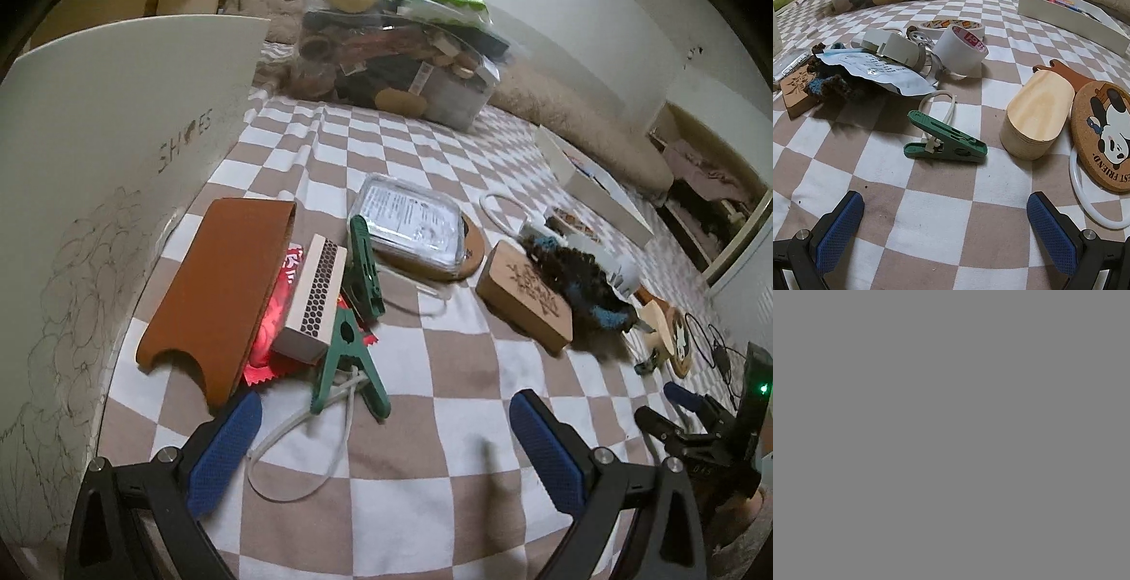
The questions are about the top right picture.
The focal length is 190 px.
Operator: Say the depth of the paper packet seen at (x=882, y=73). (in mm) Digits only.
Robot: 126
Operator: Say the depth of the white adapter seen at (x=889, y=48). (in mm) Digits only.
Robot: 143
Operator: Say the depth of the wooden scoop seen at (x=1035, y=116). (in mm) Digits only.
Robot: 115
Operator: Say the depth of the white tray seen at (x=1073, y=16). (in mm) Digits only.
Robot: 267
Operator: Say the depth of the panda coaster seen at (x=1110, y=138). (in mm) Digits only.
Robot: 112
